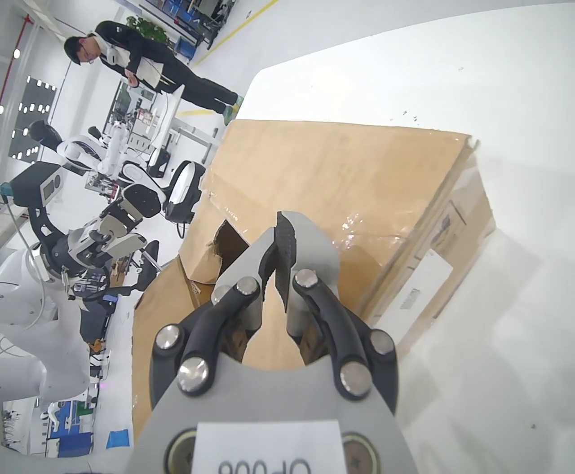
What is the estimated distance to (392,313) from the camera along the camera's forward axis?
13.1 cm

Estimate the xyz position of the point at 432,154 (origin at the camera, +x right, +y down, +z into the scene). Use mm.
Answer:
(72, -35, 99)

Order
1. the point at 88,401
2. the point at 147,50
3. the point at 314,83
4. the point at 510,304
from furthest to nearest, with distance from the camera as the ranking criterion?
the point at 88,401 > the point at 147,50 > the point at 314,83 > the point at 510,304

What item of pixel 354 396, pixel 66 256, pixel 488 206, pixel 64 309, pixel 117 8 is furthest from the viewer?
pixel 117 8

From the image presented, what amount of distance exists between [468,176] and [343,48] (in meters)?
0.441

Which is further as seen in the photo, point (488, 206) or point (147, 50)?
point (147, 50)

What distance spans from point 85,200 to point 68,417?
4.002 m

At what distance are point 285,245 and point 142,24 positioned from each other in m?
6.666

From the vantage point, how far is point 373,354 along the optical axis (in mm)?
64

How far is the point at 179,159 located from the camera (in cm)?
326.9

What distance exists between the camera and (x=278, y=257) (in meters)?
0.113

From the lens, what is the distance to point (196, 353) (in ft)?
0.200

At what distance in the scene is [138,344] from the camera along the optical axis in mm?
284

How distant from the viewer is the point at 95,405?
3.432 m

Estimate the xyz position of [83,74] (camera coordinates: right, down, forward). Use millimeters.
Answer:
(-4321, -3380, 4322)

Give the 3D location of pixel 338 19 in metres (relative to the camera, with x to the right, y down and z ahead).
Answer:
(0.404, -1.474, 1.420)

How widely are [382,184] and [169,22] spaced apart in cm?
642.9

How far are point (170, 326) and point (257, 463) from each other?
1.83 inches

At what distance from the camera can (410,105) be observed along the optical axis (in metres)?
0.273

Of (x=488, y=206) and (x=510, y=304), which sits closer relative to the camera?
(x=488, y=206)

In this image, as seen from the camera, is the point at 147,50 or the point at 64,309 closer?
the point at 64,309

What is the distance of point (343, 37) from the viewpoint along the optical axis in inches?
52.41

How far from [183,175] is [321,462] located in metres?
2.259
